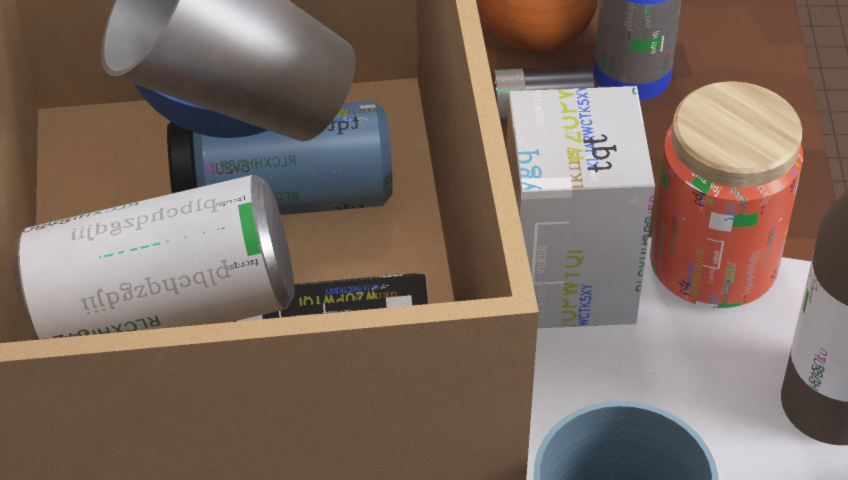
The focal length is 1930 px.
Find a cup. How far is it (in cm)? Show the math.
Pixel: (234, 59)
Edges: (112, 8), (349, 89)
Size in the image = √((349 - 112)² + (89 - 8)²) = 250 px
Actual size ≈ 13.3 cm
Distance = focal length × actual size / size in the image = 1930 × 13.3 / 250 = 102.7 cm
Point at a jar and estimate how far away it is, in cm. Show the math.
Pixel: (295, 166)
Edges: (169, 171), (390, 152)
Size in the image = √((390 - 169)² + (171 - 152)²) = 222 px
Actual size ≈ 12.8 cm
Distance = focal length × actual size / size in the image = 1930 × 12.8 / 222 = 111.3 cm
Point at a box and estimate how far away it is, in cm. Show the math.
Pixel: (582, 200)
Edges: (576, 89), (587, 325)
Size in the image = √((587 - 576)² + (325 - 89)²) = 236 px
Actual size ≈ 13.7 cm
Distance = focal length × actual size / size in the image = 1930 × 13.7 / 236 = 112.0 cm
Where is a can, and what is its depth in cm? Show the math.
Pixel: (156, 263)
Edges: (18, 300), (286, 238)
Size in the image = √((286 - 18)² + (300 - 238)²) = 275 px
Actual size ≈ 13.0 cm
Distance = focal length × actual size / size in the image = 1930 × 13.0 / 275 = 91.2 cm
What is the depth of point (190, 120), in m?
1.07
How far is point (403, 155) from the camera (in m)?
1.19
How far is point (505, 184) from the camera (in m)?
0.88
